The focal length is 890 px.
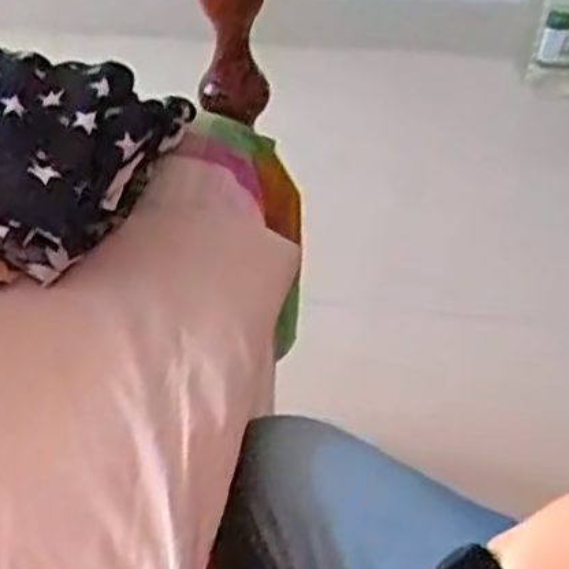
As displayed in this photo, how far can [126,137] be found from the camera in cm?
65.4

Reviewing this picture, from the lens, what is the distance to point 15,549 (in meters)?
0.52

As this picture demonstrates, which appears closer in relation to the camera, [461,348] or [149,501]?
[149,501]

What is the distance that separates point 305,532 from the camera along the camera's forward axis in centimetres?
58.1

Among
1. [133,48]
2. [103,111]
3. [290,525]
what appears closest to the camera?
[290,525]

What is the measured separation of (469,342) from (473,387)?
16.1 centimetres

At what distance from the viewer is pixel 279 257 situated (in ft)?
2.35

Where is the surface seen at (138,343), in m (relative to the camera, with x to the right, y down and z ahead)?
(-0.105, 0.043, 0.632)

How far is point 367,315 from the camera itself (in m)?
1.51

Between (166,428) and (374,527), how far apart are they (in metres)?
0.15

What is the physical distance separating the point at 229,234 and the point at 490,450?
1239 mm

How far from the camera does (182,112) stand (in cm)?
73.0

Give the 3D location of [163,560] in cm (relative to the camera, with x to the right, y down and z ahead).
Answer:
(-7.3, 16.6, 52.3)

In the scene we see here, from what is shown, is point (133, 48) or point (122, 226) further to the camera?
point (133, 48)

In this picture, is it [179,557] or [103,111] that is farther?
[103,111]

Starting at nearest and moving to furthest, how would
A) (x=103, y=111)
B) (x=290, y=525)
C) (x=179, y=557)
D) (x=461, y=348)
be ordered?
(x=179, y=557) < (x=290, y=525) < (x=103, y=111) < (x=461, y=348)

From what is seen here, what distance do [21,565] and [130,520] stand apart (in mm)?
71

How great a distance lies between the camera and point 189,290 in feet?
2.22

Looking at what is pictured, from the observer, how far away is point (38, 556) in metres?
0.52

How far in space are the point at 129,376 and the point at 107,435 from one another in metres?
0.05

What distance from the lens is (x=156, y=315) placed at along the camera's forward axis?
0.66 m

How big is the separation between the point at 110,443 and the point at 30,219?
0.560 feet

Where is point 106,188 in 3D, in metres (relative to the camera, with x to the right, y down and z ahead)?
(-0.131, -0.071, 0.652)
